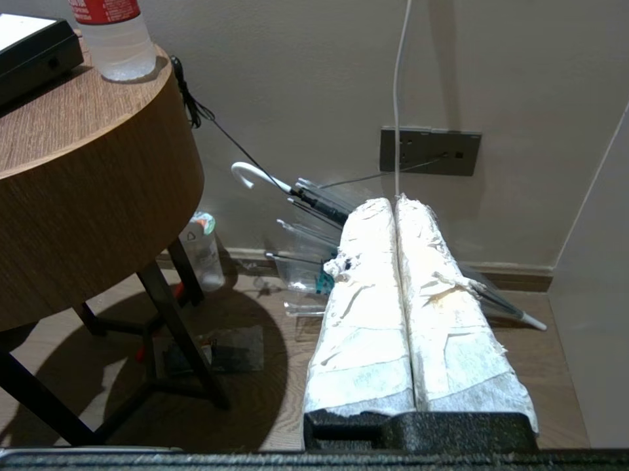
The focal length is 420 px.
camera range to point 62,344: 37.8 inches
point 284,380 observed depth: 33.5 inches
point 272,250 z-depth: 40.4 inches
